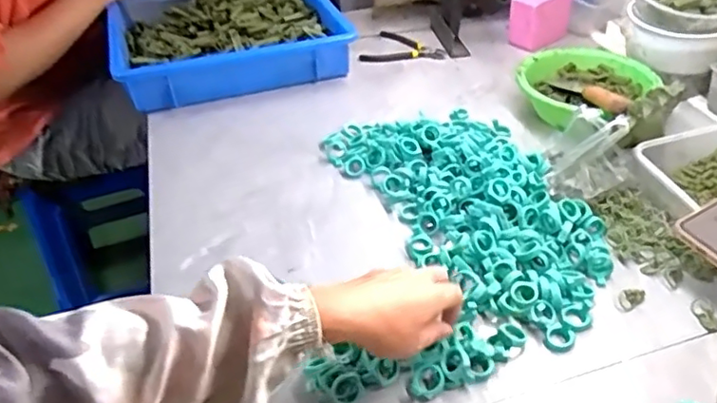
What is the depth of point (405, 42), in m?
1.09
